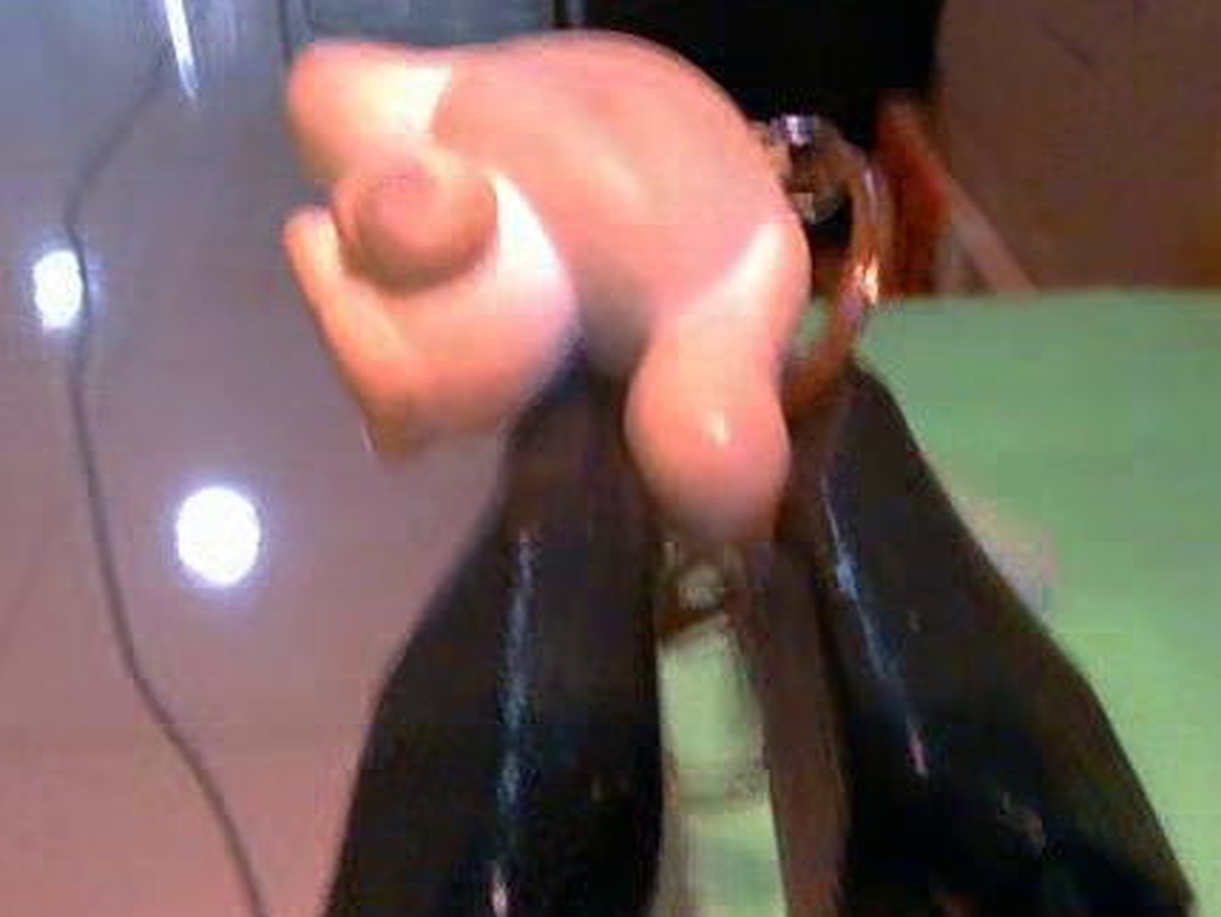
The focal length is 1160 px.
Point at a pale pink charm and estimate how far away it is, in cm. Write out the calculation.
Location: (560, 194)
Opposite edges: (305, 290), (805, 290)
Span in the image = 805 - 305 = 500 px
True span ≈ 4.1 cm
Depth = focal length × true span / span in the image = 1160 × 4.1 / 500 = 9.5 cm
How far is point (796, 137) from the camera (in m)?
0.107
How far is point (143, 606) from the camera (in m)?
0.980
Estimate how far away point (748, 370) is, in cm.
8.0
